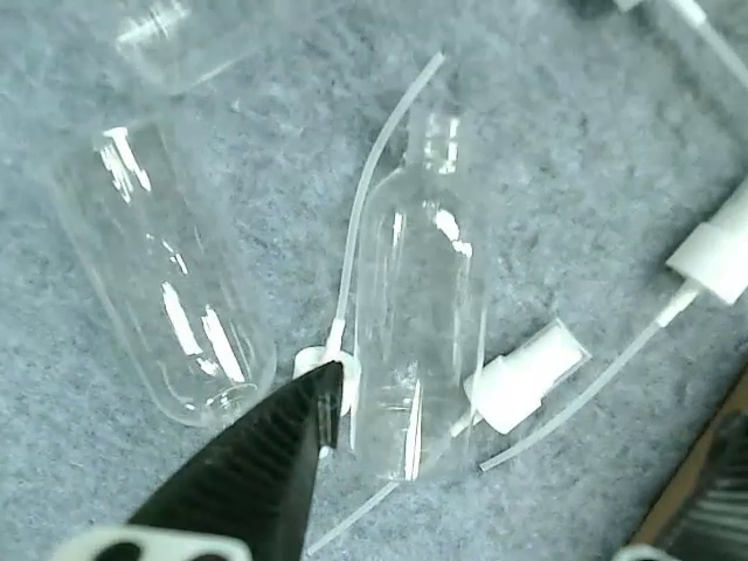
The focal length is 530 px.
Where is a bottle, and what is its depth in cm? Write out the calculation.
Pixel: (152, 250)
Edges: (105, 308), (227, 245)
Apparent size = sqrt((227 - 105)^2 + (308 - 245)^2) = 137 px
Real size: about 5.1 cm
Depth = focal length * real size / apparent size = 530 * 5.1 / 137 = 19.7 cm
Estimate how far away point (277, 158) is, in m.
0.171
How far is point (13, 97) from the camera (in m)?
0.165
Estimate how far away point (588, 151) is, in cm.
17.0
